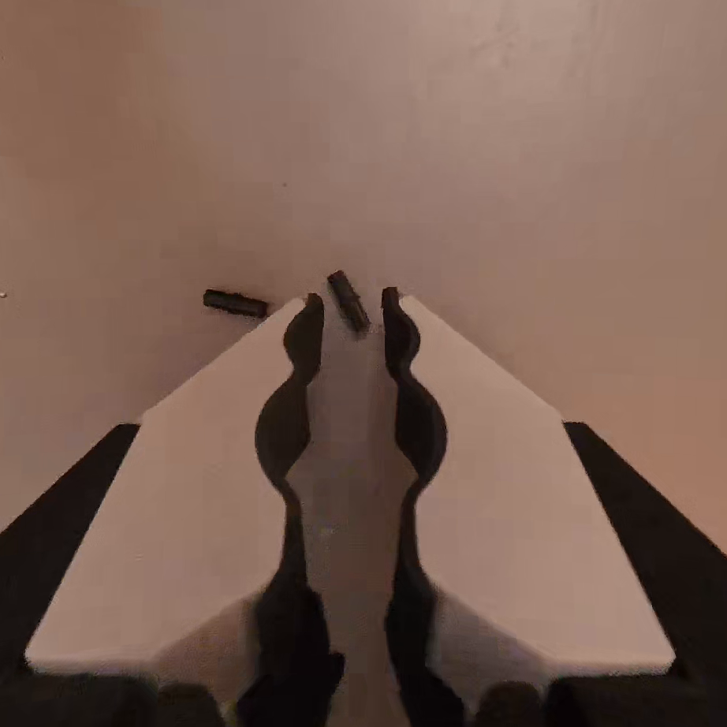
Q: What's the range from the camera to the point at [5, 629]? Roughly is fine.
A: The depth is 0.07m.
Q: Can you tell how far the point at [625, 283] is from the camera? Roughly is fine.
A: It's 0.16m away.
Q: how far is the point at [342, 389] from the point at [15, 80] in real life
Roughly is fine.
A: 0.12m
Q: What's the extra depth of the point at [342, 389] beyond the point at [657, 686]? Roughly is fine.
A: 0.11m, approximately.
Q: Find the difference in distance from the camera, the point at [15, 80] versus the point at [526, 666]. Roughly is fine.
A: Approximately 0.11m.
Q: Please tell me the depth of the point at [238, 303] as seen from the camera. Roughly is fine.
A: The point at [238, 303] sits about 0.16m away.
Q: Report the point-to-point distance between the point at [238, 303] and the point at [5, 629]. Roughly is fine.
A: approx 0.11m
